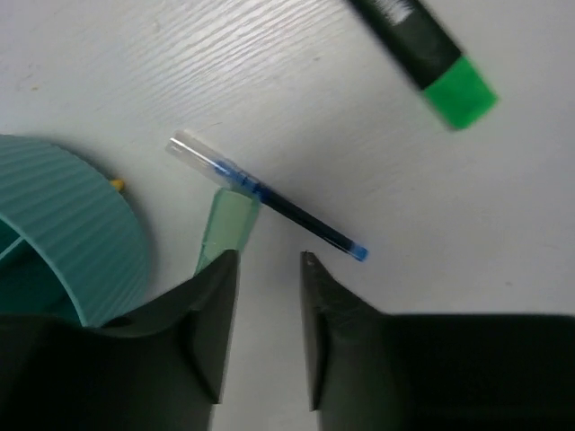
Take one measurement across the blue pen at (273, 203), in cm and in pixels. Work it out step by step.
Physical size ≈ 14.3 cm
Edge pixels: (171, 138), (361, 260)
Size in the image = √((361 − 171)² + (260 − 138)²) = 226 px
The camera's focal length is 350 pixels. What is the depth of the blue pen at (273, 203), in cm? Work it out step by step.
Distance from the camera = focal length × physical size / size in the image = 350 × 14.3 / 226 = 22.1 cm
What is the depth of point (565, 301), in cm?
24.2
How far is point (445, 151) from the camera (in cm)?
20.6
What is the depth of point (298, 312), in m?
0.253
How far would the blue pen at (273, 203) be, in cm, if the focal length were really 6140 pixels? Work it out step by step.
Distance from the camera = focal length × physical size / size in the image = 6140 × 14.3 / 226 = 388.5 cm
